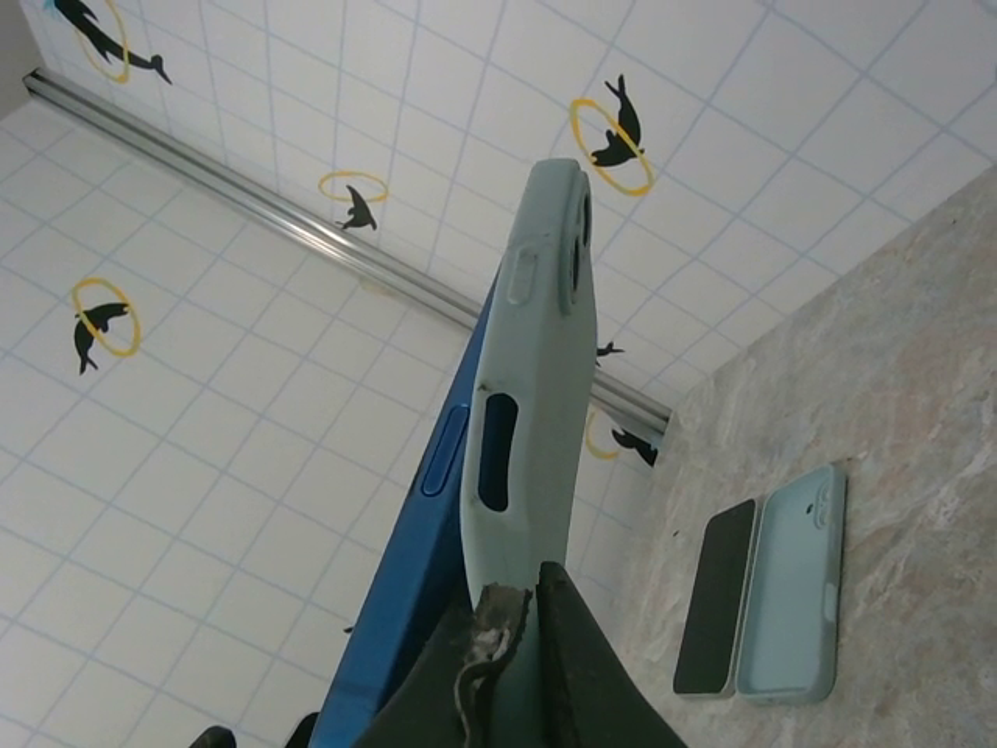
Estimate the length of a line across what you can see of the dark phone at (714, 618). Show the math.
True size ~ 14.5 cm
Opposite edges: (698, 693), (739, 504)
Size in the image = sqrt((739 - 698)**2 + (693 - 504)**2) = 193 px
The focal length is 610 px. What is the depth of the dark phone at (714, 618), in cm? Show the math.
Depth = focal length * true size / size in the image = 610 * 14.5 / 193 = 45.8 cm
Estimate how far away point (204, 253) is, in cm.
78.0
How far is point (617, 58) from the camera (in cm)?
48.9
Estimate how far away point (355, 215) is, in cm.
78.4
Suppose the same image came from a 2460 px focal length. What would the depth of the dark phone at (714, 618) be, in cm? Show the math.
Depth = focal length * true size / size in the image = 2460 * 14.5 / 193 = 184.8 cm
